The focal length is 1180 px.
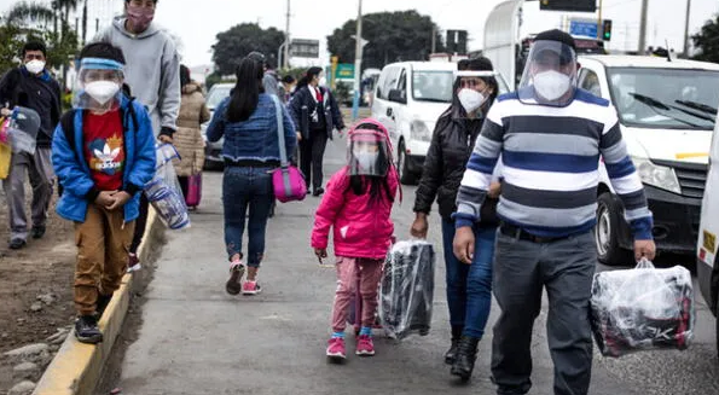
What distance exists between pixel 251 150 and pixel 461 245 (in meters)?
3.30

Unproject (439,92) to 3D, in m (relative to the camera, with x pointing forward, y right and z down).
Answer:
(17.92, 1.21, -1.60)

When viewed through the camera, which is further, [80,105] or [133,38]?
[133,38]

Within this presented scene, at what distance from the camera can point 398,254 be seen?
680cm

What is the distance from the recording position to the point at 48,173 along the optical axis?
10.7 metres

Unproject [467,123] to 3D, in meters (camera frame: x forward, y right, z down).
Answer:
(6.71, 0.61, -0.42)

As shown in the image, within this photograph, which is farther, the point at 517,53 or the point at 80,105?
the point at 517,53

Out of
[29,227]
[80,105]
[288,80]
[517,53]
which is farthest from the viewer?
[517,53]

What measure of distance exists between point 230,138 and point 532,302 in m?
3.71

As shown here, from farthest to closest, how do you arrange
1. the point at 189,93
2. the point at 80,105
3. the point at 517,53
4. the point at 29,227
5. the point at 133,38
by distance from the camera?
the point at 517,53
the point at 189,93
the point at 29,227
the point at 133,38
the point at 80,105

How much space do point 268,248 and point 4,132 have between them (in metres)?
2.73

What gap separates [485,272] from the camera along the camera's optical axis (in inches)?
257

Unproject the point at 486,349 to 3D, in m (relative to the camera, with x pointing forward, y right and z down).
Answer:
(7.37, 0.79, 0.95)

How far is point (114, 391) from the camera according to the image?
6.19m

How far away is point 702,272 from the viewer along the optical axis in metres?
7.18

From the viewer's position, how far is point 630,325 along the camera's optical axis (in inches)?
208

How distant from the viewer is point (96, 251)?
6.40 meters

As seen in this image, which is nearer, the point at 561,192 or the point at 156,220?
the point at 561,192

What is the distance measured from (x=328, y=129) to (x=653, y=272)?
11.0m

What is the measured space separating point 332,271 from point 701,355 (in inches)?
141

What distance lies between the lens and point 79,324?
21.1 feet

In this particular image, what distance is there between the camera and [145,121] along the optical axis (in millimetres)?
6600

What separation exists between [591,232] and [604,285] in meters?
0.25
